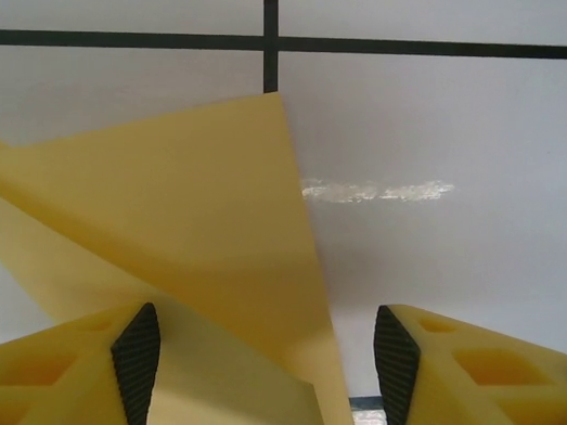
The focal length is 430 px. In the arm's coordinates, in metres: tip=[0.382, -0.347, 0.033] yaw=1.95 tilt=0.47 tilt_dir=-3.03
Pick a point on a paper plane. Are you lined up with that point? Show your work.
Paper plane: at (187, 219)
Where the gripper would land: (255, 293)
Gap right in the image ≈ -0.019 m
Gap up in the image ≈ 0.020 m
Image right, in the arm's axes = (cos(yaw), sin(yaw)) = (cos(1.95), sin(1.95)) = (-0.370, 0.929)
Image up, in the arm's axes = (-sin(yaw), cos(yaw)) = (-0.929, -0.370)
Move = gap right * image right + gap up * image up = -0.019 * (-0.370, 0.929) + 0.020 * (-0.929, -0.370) = (-0.012, -0.025) m
New position = tip + move = (0.382, -0.347) + (-0.012, -0.025) = (0.370, -0.372) m
Length of the move = sqrt((-0.012)^2 + (-0.025)^2) = 0.028 m
Lined up (within 0.02 m)? 0.028 >= 0.02, so no
